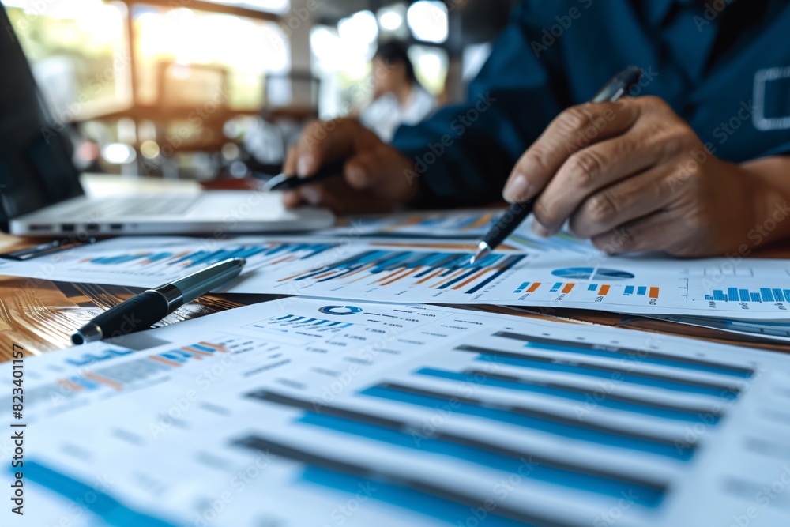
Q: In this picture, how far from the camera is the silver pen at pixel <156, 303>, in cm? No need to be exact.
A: I'd estimate 37 cm.
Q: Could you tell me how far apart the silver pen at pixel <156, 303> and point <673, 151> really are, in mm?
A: Just about 324 mm.
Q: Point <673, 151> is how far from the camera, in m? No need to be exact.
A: Looks like 0.48 m.
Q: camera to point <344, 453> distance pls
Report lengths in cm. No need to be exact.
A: Maybe 27 cm.
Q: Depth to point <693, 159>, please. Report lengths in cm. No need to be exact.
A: The depth is 48 cm.
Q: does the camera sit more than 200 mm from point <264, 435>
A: yes
